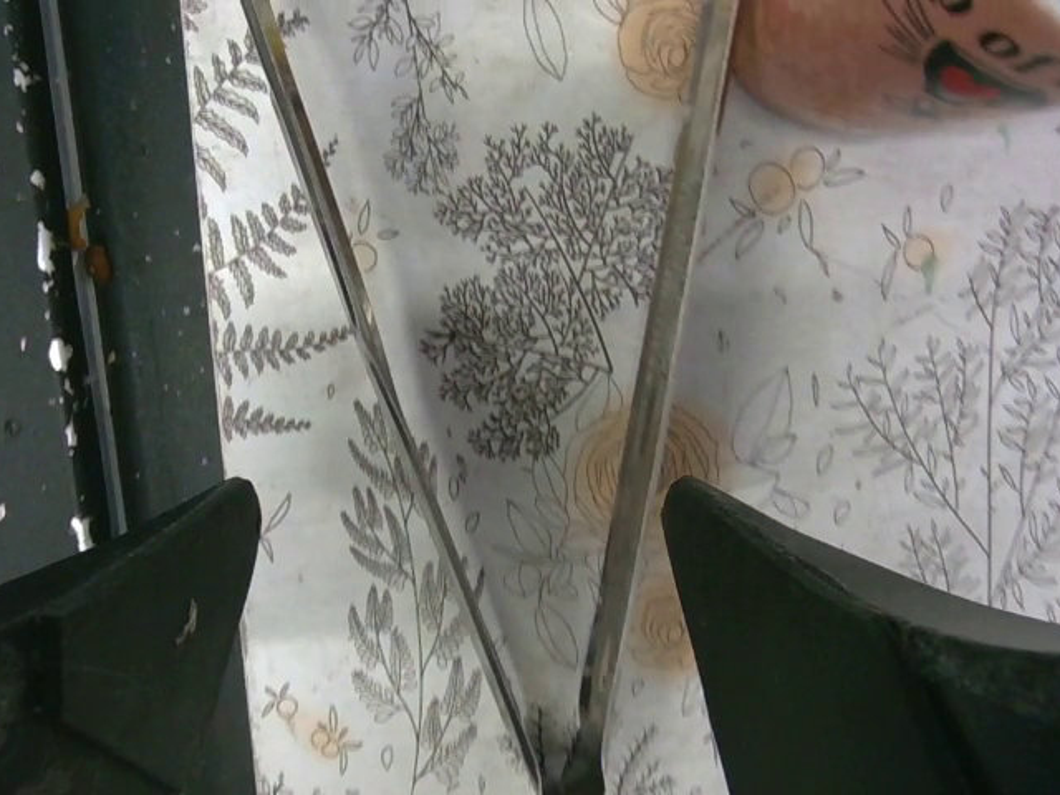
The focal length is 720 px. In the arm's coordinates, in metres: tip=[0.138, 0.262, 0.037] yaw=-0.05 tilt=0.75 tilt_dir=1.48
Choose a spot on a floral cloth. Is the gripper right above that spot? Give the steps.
Floral cloth: pixel (918, 390)
Spot straight below the gripper: (457, 461)
Gap right in the image ≈ 0.120 m
Gap up in the image ≈ 0.017 m
Image right, in the arm's axes = (cos(yaw), sin(yaw)) = (cos(-0.05), sin(-0.05)) = (0.999, -0.050)
Image up, in the arm's axes = (-sin(yaw), cos(yaw)) = (0.050, 0.999)
Move = gap right × image right + gap up × image up = 0.120 × (0.999, -0.050) + 0.017 × (0.050, 0.999) = (0.121, 0.011) m
Goal = tip + move = (0.138, 0.262) + (0.121, 0.011) = (0.259, 0.273) m
Length of the move = √(0.121² + 0.011²) = 0.121 m
Lined up (within 0.02 m)? 0.121 ≥ 0.02, so no
